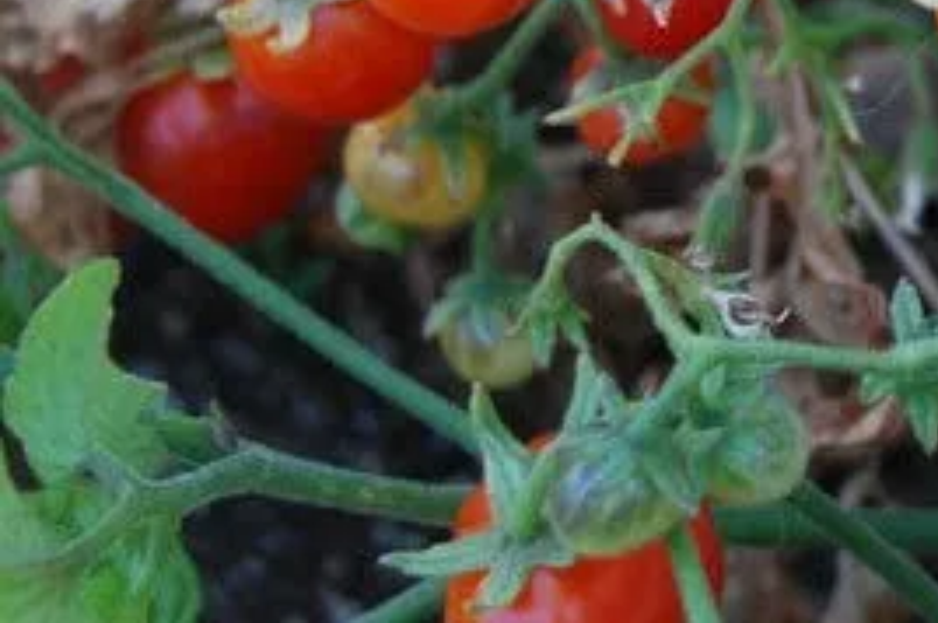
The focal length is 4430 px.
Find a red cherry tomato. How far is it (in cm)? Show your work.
Location: (586, 582)
Endpoints: (449, 586), (722, 579)
Apparent span = √((722 - 449)² + (586 - 579)²) = 273 px
Physical span ≈ 2.3 cm
Distance from the camera = focal length × physical span / apparent span = 4430 × 2.3 / 273 = 37.3 cm
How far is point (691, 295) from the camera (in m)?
0.372
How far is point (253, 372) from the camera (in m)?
0.522
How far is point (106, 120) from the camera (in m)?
0.464
